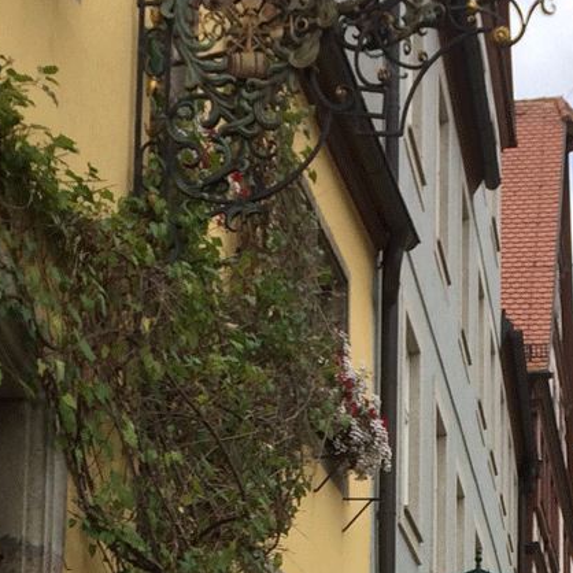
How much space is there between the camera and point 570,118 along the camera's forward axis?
37115mm

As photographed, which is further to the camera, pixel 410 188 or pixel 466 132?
pixel 466 132

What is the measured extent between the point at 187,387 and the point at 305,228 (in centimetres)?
329

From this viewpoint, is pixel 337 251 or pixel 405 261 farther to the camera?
pixel 405 261

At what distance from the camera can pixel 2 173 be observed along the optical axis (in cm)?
628

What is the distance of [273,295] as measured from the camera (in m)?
9.01

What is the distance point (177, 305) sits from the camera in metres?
7.22

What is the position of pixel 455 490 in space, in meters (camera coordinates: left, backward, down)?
(-1.44, -19.10, 1.73)

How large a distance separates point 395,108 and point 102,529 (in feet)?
25.9

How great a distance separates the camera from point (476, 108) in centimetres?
2096

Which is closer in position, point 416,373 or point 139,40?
point 139,40

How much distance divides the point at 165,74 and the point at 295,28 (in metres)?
0.60

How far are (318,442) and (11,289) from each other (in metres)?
3.71

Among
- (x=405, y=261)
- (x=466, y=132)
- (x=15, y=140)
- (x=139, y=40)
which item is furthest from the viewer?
(x=466, y=132)

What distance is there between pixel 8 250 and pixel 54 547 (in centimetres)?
98

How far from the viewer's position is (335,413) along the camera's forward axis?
10272mm

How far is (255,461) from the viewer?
26.7 ft

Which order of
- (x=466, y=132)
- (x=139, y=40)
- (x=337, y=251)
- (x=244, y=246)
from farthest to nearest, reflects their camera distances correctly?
(x=466, y=132) > (x=337, y=251) > (x=244, y=246) > (x=139, y=40)

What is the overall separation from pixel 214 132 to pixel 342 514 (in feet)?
16.9

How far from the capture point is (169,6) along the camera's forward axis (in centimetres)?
777

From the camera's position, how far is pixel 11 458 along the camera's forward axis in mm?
6679

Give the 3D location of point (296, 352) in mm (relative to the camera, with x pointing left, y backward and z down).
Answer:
(-41, -8981, 265)

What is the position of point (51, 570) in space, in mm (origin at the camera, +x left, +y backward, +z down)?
(696, -6664, 842)
